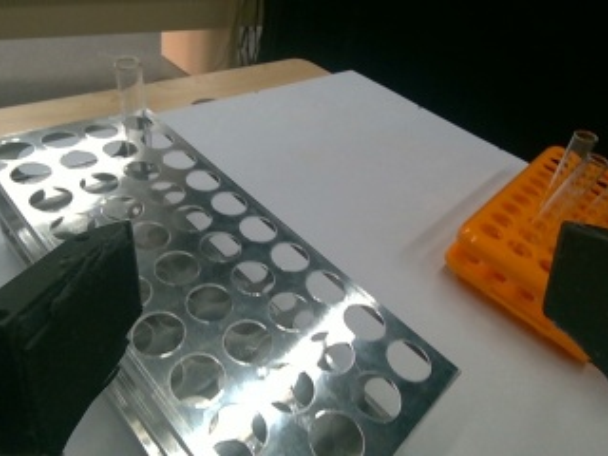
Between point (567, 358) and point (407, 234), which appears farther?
point (407, 234)

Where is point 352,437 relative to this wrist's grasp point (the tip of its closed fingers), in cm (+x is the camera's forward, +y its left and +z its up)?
(2.6, -0.8, -6.4)

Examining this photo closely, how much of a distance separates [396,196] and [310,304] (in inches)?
9.37

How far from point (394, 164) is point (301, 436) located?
34.6cm

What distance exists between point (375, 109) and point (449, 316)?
328mm

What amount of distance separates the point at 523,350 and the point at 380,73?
1.168m

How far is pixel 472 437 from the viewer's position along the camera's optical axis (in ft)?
0.743

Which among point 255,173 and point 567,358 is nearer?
point 567,358

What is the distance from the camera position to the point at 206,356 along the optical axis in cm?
14.8

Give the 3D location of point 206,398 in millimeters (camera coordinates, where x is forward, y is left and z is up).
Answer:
(137, 33, -57)

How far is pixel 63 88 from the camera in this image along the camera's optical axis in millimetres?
1732

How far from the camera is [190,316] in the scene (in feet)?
0.523

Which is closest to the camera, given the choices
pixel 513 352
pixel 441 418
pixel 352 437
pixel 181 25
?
pixel 352 437

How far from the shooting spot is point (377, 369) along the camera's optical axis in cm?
16.1

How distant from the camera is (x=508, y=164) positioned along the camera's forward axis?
49.7 cm

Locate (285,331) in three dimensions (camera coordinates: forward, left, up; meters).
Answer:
(0.164, 0.007, -0.041)

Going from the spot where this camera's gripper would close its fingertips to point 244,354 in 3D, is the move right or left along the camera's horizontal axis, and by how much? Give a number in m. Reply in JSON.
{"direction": "left", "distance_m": 0.031}

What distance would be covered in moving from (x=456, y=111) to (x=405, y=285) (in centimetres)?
97.5

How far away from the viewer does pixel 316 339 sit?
16.5 cm

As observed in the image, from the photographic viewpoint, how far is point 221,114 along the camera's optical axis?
440mm

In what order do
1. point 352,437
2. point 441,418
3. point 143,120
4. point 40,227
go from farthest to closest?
point 143,120 → point 441,418 → point 40,227 → point 352,437

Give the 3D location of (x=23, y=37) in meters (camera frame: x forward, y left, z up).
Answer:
(1.266, 0.883, 0.602)

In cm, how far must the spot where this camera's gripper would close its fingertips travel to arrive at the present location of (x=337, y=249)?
20.7

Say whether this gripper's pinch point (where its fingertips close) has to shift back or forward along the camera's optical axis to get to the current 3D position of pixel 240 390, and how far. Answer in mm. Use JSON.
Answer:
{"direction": "forward", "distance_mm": 29}

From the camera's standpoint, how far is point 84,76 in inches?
72.75

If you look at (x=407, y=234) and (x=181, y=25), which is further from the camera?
(x=181, y=25)

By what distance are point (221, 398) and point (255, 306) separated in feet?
0.135
